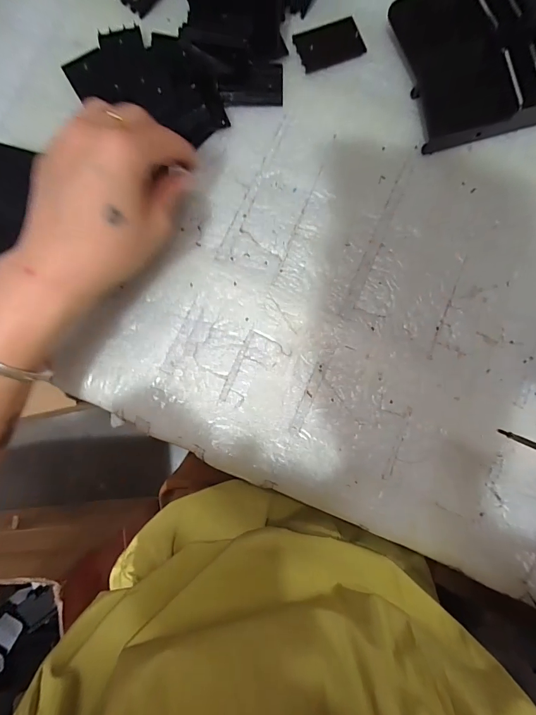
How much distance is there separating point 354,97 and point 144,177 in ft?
0.70

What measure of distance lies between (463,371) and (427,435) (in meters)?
0.06

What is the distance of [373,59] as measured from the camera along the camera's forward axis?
1.001ft

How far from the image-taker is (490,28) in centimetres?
28.2

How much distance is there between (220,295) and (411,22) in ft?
0.89

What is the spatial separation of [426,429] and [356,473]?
0.216 feet

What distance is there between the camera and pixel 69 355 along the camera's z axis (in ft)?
0.93

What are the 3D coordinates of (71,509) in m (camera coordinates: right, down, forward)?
(-0.585, 0.453, 1.060)

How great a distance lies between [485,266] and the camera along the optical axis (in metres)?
0.29

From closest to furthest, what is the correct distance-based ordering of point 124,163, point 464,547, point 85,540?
point 124,163, point 464,547, point 85,540

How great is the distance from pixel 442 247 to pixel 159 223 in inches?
8.78

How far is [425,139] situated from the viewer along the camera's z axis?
0.970 feet

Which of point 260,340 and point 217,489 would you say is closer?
point 260,340

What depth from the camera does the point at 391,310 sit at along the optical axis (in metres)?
0.29

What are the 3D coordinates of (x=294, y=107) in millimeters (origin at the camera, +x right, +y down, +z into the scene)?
(23, -212, 302)

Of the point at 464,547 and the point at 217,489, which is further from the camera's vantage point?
the point at 217,489

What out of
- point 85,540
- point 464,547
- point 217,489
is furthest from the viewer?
point 85,540

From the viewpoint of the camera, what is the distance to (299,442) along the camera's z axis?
279 millimetres

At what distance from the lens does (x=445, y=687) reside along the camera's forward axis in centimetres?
18.5

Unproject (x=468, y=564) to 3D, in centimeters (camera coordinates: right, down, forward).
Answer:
(15.6, 16.1, 27.7)

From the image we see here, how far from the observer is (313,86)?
303mm

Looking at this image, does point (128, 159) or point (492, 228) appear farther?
point (492, 228)

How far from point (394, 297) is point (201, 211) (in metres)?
0.17
